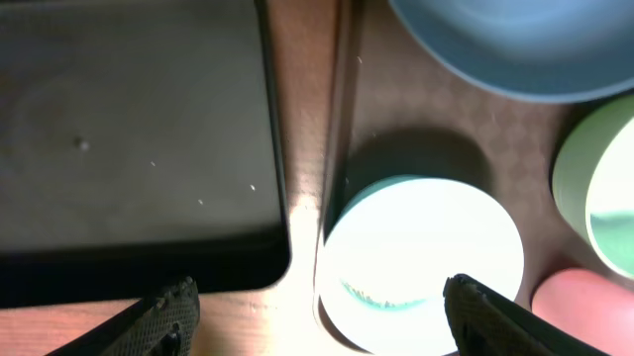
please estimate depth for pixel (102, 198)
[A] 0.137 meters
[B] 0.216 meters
B
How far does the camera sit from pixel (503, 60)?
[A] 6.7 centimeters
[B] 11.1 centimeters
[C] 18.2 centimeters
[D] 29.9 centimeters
C
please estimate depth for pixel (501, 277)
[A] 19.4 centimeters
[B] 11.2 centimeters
A
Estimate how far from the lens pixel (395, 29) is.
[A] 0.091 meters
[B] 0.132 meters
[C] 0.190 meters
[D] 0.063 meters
C
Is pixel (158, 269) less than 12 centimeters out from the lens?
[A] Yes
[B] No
B
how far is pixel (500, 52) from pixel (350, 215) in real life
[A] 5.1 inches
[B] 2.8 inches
A
